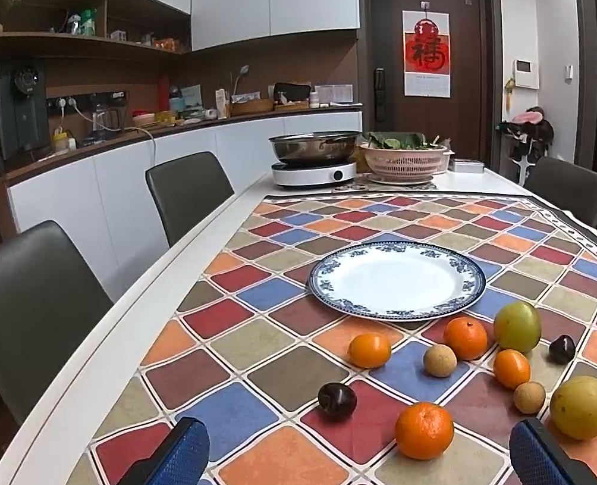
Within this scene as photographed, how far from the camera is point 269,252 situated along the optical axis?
23.34 inches

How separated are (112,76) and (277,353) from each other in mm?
2007

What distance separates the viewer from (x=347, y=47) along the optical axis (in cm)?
217.0

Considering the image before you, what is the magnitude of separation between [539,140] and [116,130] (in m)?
2.358

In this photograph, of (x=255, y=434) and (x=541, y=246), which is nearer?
(x=255, y=434)

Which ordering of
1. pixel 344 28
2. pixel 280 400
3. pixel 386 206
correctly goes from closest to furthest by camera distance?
pixel 280 400 → pixel 386 206 → pixel 344 28

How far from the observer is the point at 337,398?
24.5 centimetres

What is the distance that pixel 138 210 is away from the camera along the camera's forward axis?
1.356 m

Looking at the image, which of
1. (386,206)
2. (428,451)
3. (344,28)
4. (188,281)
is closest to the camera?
(428,451)

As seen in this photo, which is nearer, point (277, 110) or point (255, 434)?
point (255, 434)

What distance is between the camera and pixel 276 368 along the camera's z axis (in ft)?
1.046

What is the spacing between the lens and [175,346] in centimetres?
37.2

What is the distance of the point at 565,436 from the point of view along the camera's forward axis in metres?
0.187

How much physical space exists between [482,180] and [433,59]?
1.673 m

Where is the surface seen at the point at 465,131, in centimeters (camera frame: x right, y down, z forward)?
(116.8, -86.7, 240.8)

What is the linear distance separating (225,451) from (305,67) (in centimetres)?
240.8

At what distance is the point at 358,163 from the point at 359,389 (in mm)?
917

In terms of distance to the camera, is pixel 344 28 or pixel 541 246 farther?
pixel 344 28

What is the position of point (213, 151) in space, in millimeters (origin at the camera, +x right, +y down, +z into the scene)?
(-514, -555, 2120)

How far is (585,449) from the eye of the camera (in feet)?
0.558

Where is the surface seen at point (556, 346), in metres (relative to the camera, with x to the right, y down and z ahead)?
(0.235, 0.086, 0.265)

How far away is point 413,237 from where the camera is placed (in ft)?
1.961

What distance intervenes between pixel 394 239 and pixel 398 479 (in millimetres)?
440
